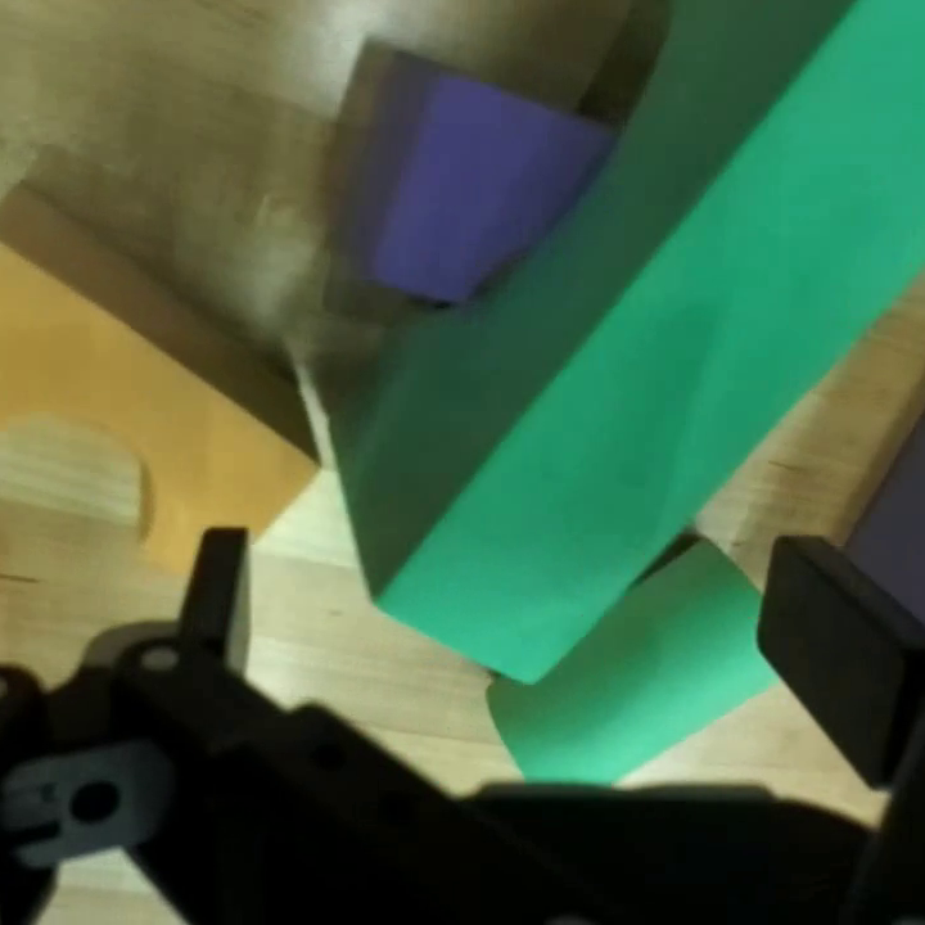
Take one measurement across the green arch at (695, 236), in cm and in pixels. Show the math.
Physical size ≈ 4.7 cm
Opposite edges: (611, 157), (834, 365)
Size in pixels = sqrt((834 - 611)^2 + (365 - 157)^2) = 305 px
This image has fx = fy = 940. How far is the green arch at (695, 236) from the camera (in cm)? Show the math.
Distance from the camera = focal length * physical size / size in pixels = 940 * 4.7 / 305 = 14.5 cm
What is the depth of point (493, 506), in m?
0.15
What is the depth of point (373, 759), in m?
0.09
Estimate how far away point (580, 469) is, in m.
0.14
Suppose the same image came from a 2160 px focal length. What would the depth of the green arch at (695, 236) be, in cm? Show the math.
Distance from the camera = focal length * physical size / size in pixels = 2160 * 4.7 / 305 = 33.3 cm
